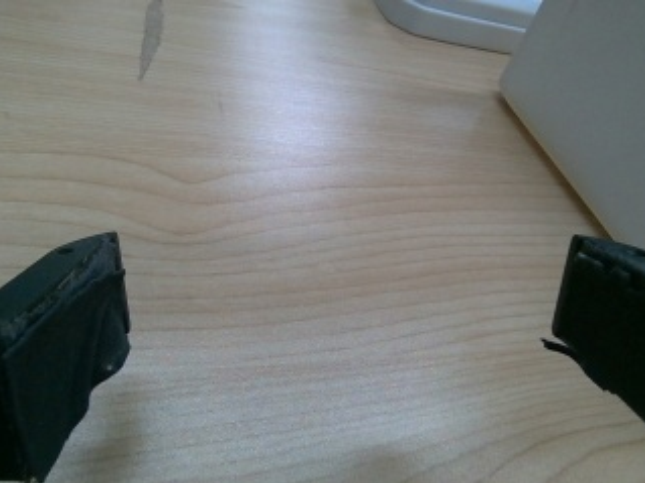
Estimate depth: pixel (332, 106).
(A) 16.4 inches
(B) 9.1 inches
(B) 9.1 inches

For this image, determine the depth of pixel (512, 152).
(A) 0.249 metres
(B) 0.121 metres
(A) 0.249 metres

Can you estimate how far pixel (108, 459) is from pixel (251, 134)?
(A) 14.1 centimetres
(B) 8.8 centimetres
(A) 14.1 centimetres

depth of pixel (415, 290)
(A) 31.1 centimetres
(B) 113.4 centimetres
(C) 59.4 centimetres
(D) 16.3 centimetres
(D) 16.3 centimetres

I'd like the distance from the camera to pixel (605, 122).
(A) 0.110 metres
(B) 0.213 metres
(B) 0.213 metres

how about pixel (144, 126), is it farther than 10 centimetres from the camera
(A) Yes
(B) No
(A) Yes

